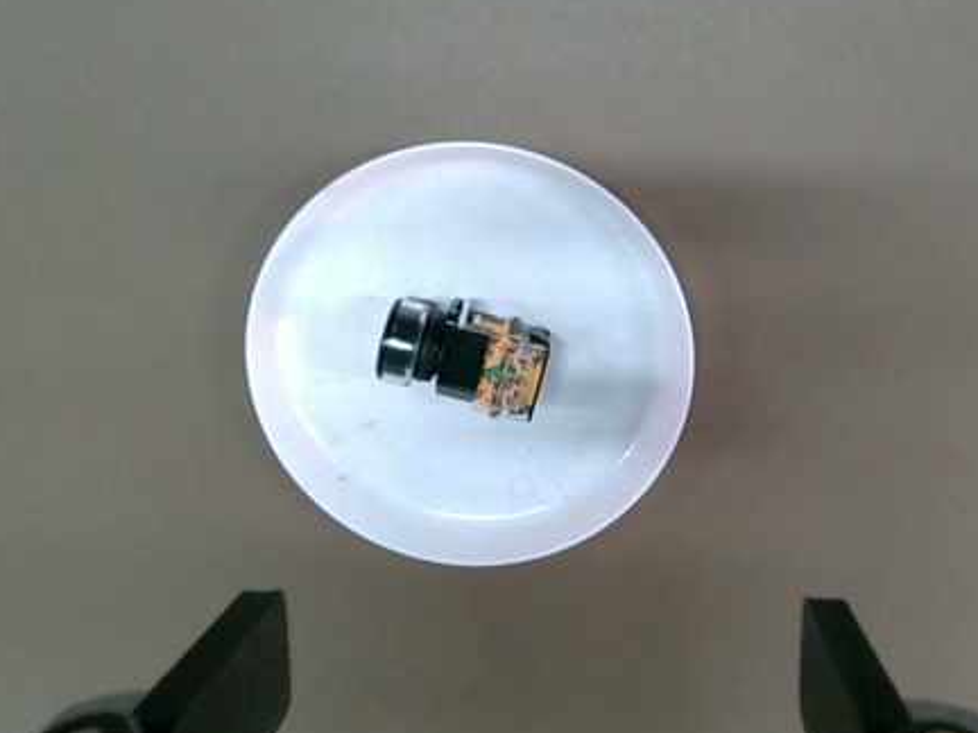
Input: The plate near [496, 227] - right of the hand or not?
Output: No.
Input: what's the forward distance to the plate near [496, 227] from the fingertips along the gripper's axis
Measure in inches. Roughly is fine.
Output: Approx. 8in.
